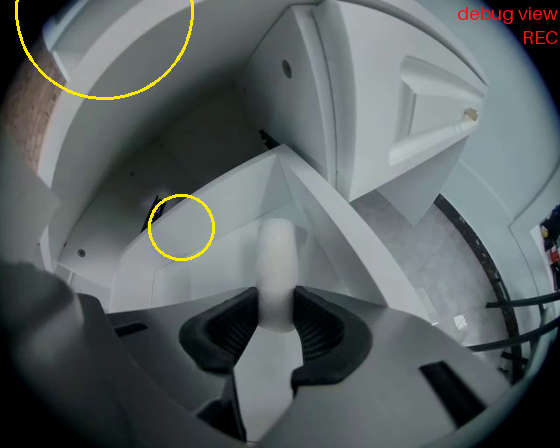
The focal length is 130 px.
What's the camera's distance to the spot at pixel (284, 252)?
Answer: It's roughly 10.6 cm from the lens.
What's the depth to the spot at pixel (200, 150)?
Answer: Roughly 34.8 cm from the viewpoint.
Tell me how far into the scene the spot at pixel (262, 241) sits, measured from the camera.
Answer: It's about 11.1 cm away.
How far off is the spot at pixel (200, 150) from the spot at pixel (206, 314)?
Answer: 44.6 cm
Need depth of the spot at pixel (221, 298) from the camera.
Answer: About 7.7 cm.
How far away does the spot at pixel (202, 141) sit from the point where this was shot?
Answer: It's roughly 32.9 cm from the lens.
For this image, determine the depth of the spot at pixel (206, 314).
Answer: The camera is 5.5 cm from the spot at pixel (206, 314).
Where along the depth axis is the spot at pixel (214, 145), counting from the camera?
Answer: About 35.2 cm.
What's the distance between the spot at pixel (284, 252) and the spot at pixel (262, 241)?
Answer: The distance is about 2.2 cm.
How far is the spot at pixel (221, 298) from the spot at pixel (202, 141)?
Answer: 43.2 cm or so.
